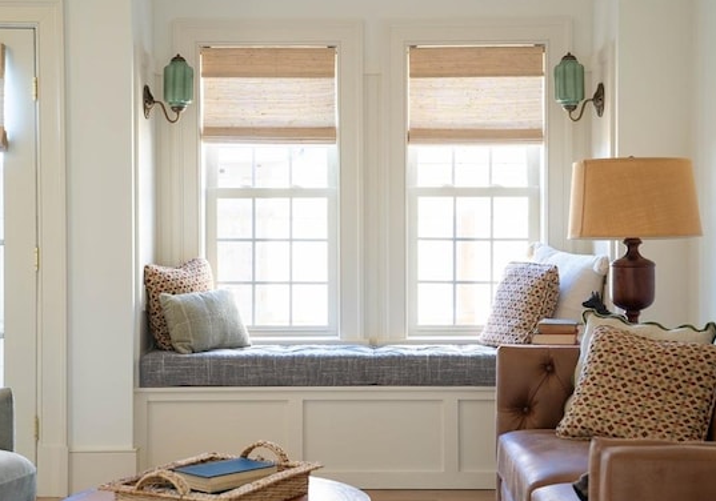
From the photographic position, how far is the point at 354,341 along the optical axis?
5396 millimetres

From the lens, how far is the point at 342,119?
536cm

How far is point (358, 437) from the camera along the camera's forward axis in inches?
193

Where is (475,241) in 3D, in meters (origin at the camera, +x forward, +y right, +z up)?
(5.53, 0.58, 0.04)

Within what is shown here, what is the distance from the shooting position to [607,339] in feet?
11.4

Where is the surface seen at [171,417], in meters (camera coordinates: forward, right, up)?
(4.88, -0.82, -0.73)

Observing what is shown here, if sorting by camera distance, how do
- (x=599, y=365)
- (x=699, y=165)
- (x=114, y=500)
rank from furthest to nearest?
(x=699, y=165)
(x=599, y=365)
(x=114, y=500)

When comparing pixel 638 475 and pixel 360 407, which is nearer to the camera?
pixel 638 475

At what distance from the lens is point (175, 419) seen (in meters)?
4.88

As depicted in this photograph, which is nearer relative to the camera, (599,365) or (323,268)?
(599,365)

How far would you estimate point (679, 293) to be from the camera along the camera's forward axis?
16.1 ft

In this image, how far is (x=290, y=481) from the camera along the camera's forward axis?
2948mm

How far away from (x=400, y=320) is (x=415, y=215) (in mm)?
526

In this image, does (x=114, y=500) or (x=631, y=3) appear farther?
(x=631, y=3)

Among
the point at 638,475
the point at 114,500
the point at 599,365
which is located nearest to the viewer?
the point at 638,475

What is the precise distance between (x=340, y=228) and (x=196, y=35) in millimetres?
1162

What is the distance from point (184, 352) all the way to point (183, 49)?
1.48 m

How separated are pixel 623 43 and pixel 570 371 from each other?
1.76 metres

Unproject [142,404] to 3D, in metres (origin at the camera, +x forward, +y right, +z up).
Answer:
(4.87, -0.95, -0.67)

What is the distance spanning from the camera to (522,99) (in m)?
5.40

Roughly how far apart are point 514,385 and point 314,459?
1352 millimetres

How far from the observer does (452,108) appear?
5.40 metres

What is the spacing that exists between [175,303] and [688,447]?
122 inches
